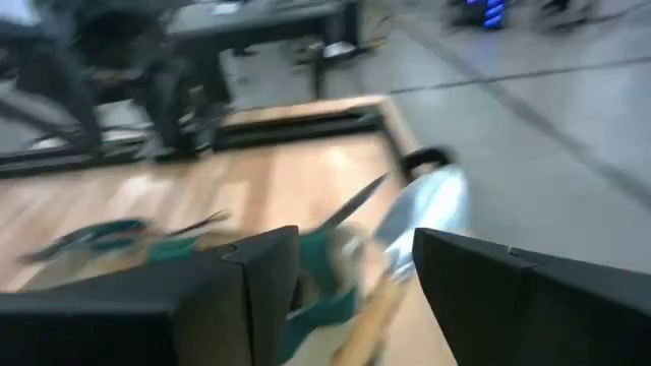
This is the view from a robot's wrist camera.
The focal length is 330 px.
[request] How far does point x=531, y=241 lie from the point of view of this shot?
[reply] 1421 millimeters.
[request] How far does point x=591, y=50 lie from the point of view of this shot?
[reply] 3162 millimeters.
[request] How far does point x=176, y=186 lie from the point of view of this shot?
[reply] 515 millimeters.
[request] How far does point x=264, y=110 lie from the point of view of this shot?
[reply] 710 millimeters.
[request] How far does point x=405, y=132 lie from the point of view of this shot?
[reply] 556 millimeters.
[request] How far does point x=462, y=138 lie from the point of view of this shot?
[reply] 2151 millimeters.
